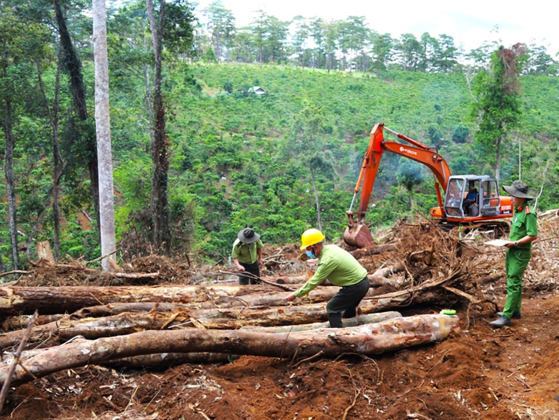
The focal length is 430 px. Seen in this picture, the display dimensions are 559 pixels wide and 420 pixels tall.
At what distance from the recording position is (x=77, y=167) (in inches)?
590

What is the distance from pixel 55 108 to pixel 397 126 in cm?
2831

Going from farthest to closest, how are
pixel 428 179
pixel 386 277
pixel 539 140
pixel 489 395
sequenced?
pixel 539 140, pixel 428 179, pixel 386 277, pixel 489 395

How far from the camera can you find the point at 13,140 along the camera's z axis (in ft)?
46.3

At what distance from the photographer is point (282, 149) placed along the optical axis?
28.9 meters

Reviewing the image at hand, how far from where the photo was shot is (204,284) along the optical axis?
7.48 metres

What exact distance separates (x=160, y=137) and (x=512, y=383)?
11.7 meters

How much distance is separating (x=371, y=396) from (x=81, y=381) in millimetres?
2879

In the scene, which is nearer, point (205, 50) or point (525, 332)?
point (525, 332)

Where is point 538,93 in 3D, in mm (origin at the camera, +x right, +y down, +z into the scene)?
(30317, -13627, 50650)

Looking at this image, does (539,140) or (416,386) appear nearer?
(416,386)

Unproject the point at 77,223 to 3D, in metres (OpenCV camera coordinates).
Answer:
(-10.51, 0.68, 22.39)

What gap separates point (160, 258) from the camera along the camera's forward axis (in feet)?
27.8

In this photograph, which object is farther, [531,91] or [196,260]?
[531,91]

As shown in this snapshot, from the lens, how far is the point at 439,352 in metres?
5.13

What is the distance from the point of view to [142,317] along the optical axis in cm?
521

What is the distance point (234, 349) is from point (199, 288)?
235 cm

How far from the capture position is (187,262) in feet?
35.7

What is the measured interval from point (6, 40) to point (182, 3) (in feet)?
17.8

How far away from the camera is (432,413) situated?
12.8 feet

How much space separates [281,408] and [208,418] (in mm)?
699

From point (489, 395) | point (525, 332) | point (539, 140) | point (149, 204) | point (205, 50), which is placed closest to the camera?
point (489, 395)

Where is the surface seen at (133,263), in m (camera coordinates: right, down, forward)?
(-2.91, 1.06, 8.57)
